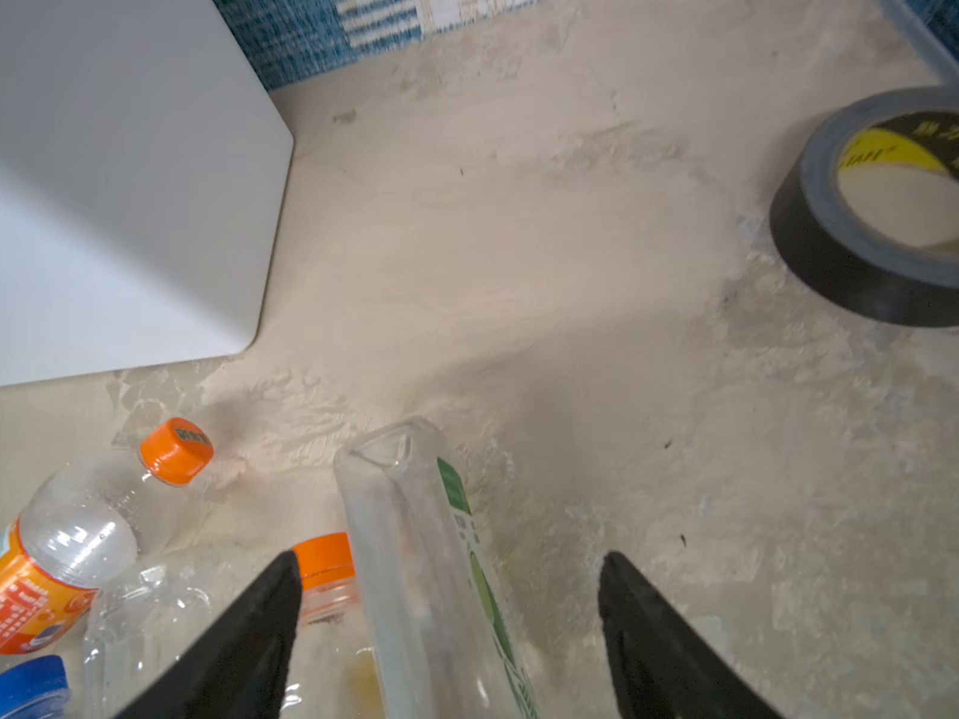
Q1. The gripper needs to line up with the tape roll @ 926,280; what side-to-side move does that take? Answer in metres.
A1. Around 0.193 metres right.

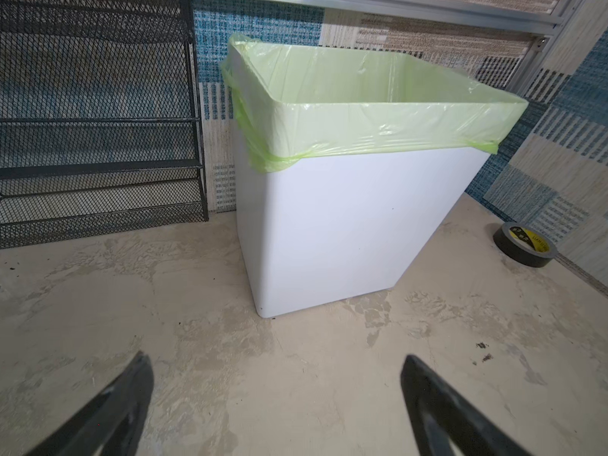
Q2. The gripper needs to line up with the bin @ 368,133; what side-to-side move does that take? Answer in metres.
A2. Around 0.083 metres right.

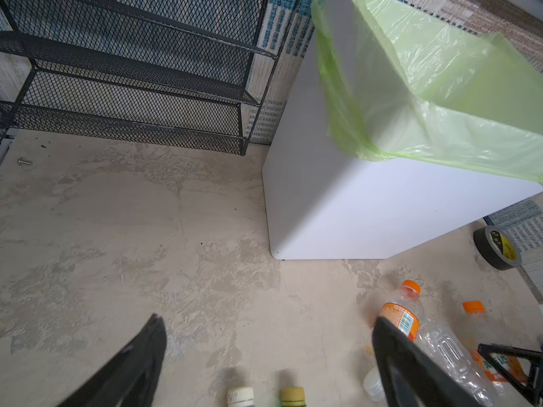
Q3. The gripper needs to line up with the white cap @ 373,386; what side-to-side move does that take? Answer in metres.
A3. Around 0.149 metres right.

